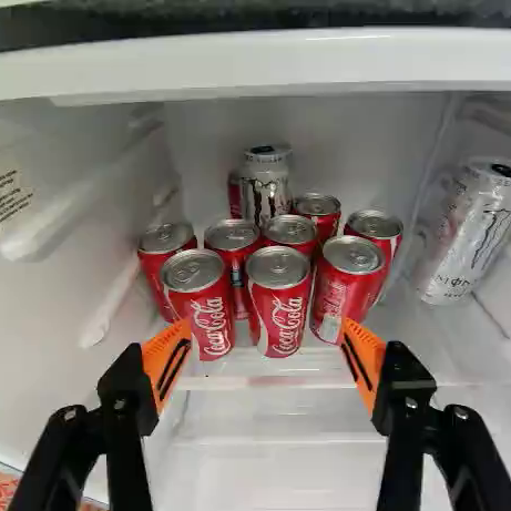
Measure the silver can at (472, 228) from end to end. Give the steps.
True span ≈ 15.5 cm
Edge pixels: (437, 303), (505, 160)
Apparent span = √((505 − 437)² + (303 − 160)²) = 158 px
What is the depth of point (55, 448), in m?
0.096
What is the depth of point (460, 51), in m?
0.096
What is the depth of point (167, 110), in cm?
33.8
